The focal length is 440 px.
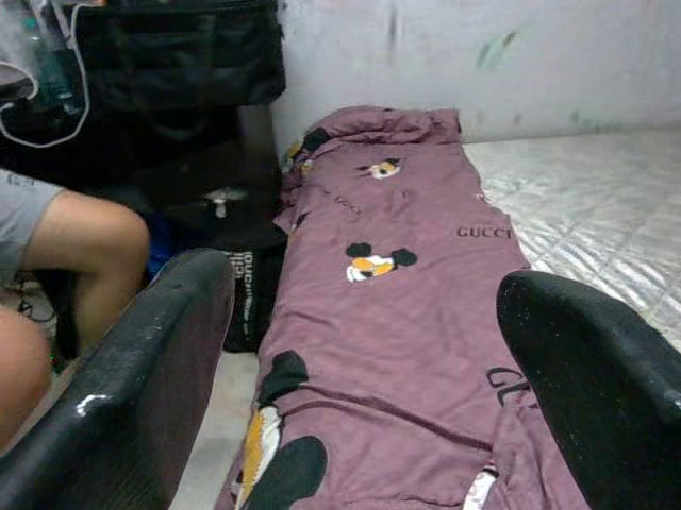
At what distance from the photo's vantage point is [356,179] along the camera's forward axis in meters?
1.114

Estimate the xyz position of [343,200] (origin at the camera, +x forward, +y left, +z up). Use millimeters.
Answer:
(998, -1, 122)

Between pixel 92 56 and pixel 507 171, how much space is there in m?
1.022

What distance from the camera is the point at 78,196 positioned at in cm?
76.3

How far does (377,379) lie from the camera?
1.731 ft

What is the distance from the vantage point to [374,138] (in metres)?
1.316

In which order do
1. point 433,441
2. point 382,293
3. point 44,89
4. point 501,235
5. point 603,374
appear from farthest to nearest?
point 44,89 > point 501,235 > point 382,293 > point 433,441 > point 603,374

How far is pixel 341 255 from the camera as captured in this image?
81.4cm

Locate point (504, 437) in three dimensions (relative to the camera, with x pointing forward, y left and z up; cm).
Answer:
(41.5, -15.7, -17.9)

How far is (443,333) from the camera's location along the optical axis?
1.961ft

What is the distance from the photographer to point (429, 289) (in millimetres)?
692

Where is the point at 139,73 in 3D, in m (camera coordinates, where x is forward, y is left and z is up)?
(0.926, 0.436, 0.386)

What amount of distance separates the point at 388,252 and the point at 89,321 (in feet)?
1.917

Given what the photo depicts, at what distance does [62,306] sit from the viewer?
2.684 feet

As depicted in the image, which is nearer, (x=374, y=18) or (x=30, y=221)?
(x=30, y=221)

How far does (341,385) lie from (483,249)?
404 mm

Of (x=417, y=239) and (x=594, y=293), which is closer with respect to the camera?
(x=594, y=293)

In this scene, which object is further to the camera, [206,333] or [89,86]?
[89,86]

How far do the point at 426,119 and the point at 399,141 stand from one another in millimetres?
102

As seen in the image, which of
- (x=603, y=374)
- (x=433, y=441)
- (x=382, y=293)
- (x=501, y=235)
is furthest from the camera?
(x=501, y=235)

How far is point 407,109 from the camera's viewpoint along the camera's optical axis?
133.3 cm

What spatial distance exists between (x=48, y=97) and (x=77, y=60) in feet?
0.952

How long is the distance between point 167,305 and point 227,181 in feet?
3.592
